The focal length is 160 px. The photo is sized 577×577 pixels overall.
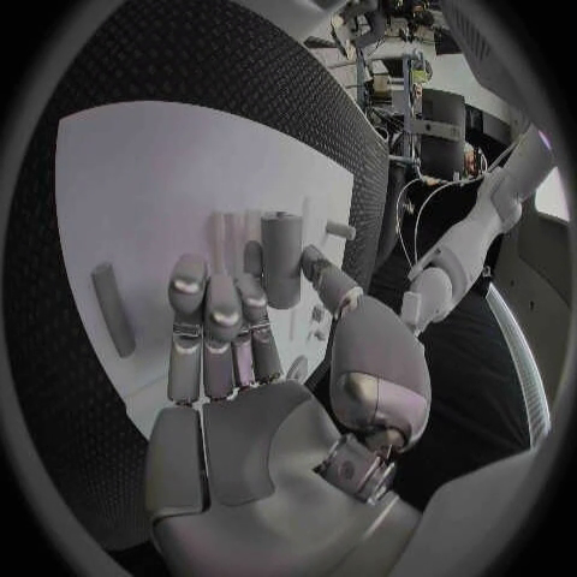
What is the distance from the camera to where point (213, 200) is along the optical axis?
111 millimetres

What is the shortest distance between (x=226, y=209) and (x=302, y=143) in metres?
0.113

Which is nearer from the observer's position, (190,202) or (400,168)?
(190,202)

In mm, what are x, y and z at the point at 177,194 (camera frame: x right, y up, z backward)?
(-75, 52, -90)

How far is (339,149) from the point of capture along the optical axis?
223 millimetres

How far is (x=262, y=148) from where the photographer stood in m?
0.127

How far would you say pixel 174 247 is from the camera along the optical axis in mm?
100

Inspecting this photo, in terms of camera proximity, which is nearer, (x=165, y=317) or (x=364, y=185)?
(x=165, y=317)

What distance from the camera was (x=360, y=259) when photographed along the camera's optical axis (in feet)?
1.452

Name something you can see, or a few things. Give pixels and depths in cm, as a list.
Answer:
- upright peg (279, 257): 11.6 cm

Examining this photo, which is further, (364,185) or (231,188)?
(364,185)

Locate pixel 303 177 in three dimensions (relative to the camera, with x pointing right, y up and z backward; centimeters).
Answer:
(2.3, 10.6, -17.5)

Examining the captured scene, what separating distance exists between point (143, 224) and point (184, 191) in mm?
34

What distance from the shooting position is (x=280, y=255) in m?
0.116

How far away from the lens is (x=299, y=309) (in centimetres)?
24.6

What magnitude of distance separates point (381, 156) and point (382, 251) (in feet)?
3.024

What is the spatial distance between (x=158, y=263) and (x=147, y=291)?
0.018 meters

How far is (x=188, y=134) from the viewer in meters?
0.081
